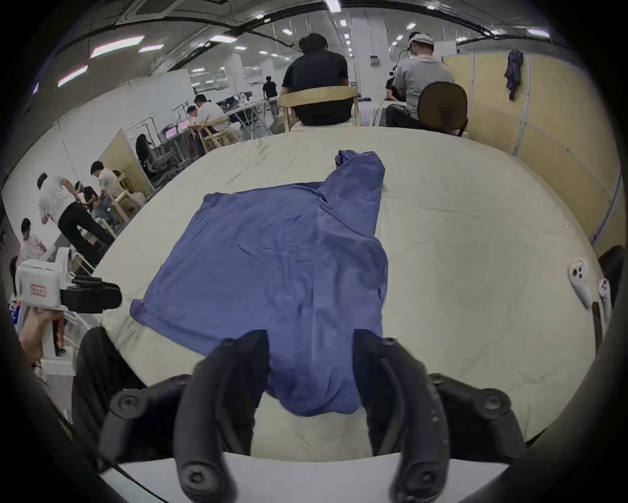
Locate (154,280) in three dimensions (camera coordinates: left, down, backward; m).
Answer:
(0.346, 0.060, -0.302)

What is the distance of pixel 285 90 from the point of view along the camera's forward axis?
0.903 meters

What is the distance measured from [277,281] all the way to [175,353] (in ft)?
0.656

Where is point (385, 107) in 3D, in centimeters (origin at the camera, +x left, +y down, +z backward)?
(-67.8, -137.5, -133.6)

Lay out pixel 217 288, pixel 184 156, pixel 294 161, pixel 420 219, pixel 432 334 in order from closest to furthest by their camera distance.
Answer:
pixel 432 334 → pixel 217 288 → pixel 420 219 → pixel 294 161 → pixel 184 156

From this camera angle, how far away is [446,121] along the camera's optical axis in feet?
2.759

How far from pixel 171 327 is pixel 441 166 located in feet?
2.419

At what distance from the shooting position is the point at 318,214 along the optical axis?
1.045 feet

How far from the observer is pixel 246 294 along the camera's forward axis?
0.251m

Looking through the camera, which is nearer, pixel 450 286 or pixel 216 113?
pixel 450 286

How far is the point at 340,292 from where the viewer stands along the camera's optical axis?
0.717 feet

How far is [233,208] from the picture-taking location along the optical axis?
0.414 metres

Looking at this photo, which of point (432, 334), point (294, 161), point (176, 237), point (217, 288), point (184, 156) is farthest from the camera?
point (184, 156)

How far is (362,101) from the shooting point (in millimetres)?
1965

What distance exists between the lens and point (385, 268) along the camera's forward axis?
0.776 feet

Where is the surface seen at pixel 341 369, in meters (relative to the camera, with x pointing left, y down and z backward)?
(-0.027, 0.117, -0.161)

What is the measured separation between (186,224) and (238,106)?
150.8 centimetres

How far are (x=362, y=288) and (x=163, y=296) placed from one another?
348 mm

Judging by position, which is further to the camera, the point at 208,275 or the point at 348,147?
the point at 348,147

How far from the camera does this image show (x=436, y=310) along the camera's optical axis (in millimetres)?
192

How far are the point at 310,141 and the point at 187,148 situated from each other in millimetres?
4549

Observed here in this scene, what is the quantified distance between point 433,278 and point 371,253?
98mm

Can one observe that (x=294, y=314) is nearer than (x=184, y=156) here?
Yes
